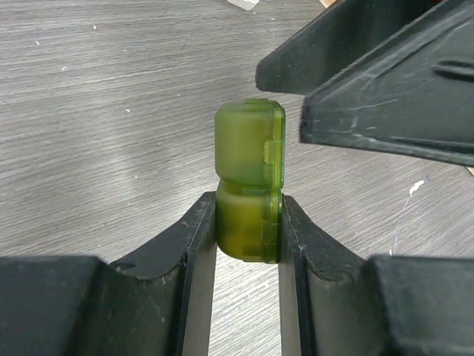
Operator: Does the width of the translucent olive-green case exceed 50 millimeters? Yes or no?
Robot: no
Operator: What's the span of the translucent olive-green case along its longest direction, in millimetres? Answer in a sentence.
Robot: At full length, the translucent olive-green case measures close to 59 millimeters.
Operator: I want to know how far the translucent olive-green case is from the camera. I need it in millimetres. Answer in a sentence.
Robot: In camera coordinates, the translucent olive-green case has a depth of 112 millimeters.
